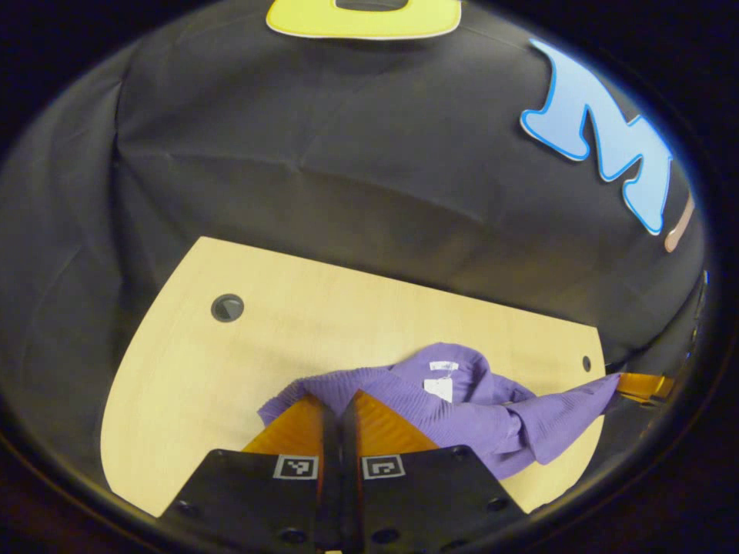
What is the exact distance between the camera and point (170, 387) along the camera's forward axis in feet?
0.879

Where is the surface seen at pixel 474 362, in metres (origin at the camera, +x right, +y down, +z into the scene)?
(0.191, 0.170, 0.387)

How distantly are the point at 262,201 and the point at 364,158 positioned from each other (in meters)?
0.252

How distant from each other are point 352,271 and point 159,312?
0.418m

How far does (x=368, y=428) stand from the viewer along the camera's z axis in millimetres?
97

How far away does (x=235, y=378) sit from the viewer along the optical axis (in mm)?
318

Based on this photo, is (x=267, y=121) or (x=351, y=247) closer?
(x=267, y=121)

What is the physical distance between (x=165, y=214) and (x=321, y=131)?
0.559m

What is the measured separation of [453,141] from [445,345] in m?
0.376

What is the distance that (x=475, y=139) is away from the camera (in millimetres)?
282

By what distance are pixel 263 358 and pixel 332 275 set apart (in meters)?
0.233

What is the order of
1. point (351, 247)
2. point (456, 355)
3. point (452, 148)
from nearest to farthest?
point (452, 148), point (456, 355), point (351, 247)

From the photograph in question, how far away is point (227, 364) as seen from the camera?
332 mm

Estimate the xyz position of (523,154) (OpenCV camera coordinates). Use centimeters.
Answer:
(23.1, -20.1, 26.5)

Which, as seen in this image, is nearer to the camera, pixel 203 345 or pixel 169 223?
pixel 203 345

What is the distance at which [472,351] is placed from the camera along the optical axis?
39.5 cm

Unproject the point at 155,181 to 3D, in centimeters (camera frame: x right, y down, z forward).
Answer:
(-57.5, -31.2, 43.5)

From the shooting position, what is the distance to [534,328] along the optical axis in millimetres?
509

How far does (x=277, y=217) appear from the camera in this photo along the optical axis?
0.495 metres

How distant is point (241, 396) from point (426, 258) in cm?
42.3

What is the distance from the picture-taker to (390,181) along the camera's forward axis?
375 mm

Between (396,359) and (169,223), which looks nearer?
(396,359)

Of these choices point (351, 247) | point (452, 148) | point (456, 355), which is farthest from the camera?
point (351, 247)
